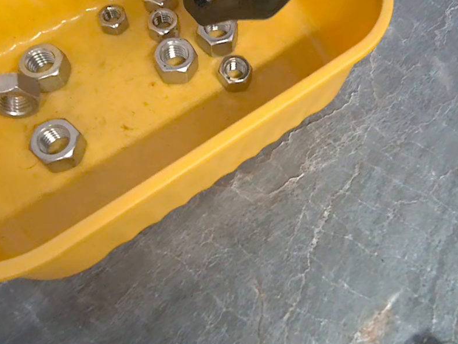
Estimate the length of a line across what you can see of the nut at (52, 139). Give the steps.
True size ≈ 2.9 cm
Edge pixels: (38, 126), (77, 164)
Apparent size = sqrt((77 - 38)^2 + (164 - 126)^2) = 54 px
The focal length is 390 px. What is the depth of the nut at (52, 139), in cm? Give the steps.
Depth = focal length * true size / apparent size = 390 * 2.9 / 54 = 20.9 cm
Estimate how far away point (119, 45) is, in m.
0.248
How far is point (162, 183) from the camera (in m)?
0.150
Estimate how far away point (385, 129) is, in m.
0.244
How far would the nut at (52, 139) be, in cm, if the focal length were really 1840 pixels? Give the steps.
Depth = focal length * true size / apparent size = 1840 * 2.9 / 54 = 98.8 cm
